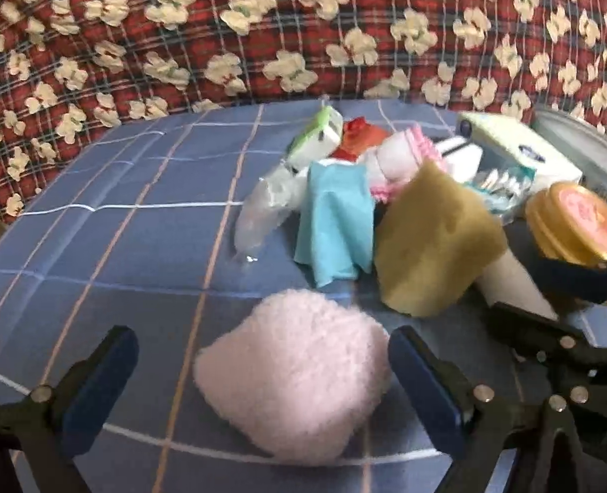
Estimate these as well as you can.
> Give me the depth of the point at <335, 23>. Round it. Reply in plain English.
Roughly 14in from the viewpoint.
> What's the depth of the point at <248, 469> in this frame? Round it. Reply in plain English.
That's 4in.
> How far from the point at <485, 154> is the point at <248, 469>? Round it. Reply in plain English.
12in
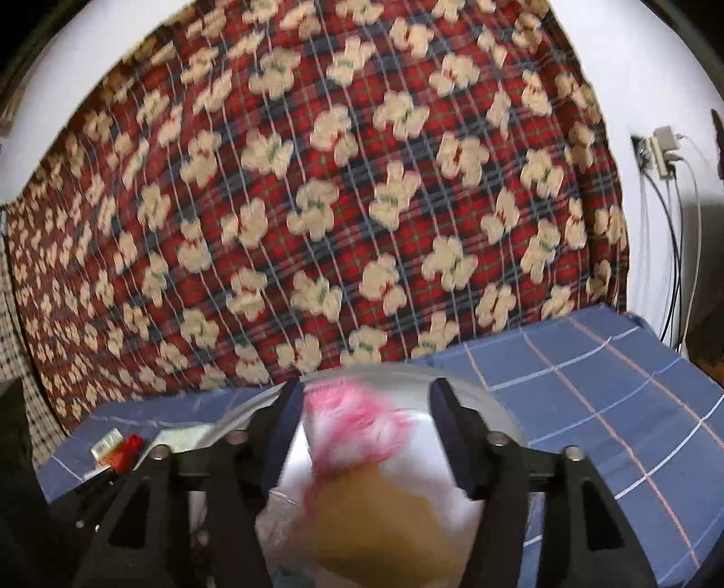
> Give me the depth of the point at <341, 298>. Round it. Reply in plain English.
Roughly 15in from the viewpoint.
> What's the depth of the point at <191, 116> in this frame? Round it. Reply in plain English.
That's 11in.
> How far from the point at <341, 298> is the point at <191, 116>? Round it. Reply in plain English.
14in
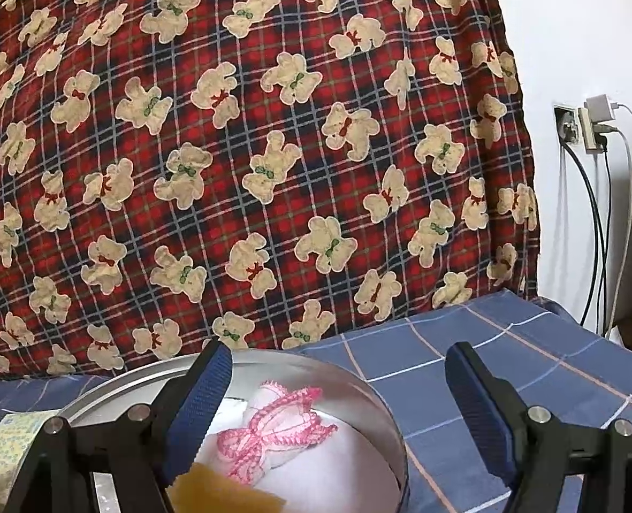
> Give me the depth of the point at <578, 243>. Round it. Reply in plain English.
Roughly 19in from the viewpoint.
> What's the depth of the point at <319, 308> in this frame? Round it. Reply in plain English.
That's 17in.
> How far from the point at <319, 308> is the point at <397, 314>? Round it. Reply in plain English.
4in
